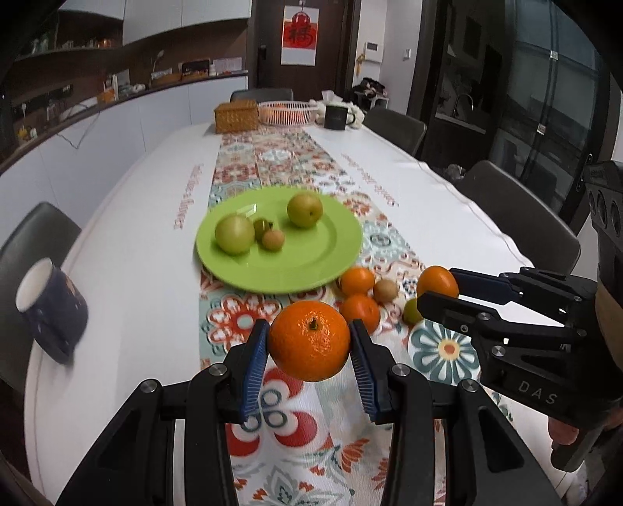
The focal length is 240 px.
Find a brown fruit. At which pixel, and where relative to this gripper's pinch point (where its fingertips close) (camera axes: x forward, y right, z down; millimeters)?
(385, 290), offset (112, 81, -8)

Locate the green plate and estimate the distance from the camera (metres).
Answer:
(311,268), 0.270 metres

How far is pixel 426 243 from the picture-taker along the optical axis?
0.342 meters

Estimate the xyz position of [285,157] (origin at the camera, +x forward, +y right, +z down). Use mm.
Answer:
(549, -58, -265)

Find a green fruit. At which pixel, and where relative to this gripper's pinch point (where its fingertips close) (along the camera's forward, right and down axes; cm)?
(410, 311), offset (10.0, 10.6, 1.4)

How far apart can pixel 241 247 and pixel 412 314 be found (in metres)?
0.203

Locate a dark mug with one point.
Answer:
(51, 307)

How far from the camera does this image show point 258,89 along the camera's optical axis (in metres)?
1.079

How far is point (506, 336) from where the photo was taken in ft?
0.266

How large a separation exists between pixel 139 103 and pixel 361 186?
190.4 cm

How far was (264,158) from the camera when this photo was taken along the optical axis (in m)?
0.541

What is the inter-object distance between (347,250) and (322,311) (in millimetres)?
193

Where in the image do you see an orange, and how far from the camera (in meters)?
(310, 339), 0.094 meters

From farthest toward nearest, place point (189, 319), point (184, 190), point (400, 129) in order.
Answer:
1. point (400, 129)
2. point (184, 190)
3. point (189, 319)

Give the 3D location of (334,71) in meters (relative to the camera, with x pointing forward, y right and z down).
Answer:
(1.787, 0.255, -1.917)

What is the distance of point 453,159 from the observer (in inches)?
75.44

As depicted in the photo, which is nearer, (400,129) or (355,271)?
(355,271)

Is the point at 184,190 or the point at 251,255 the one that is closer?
the point at 251,255

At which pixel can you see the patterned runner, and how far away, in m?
(295,435), 0.157 m

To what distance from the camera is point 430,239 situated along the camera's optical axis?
0.350 metres

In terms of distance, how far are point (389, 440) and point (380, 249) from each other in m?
0.241

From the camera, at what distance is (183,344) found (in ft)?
0.671

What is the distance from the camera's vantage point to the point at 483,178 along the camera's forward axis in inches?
17.93
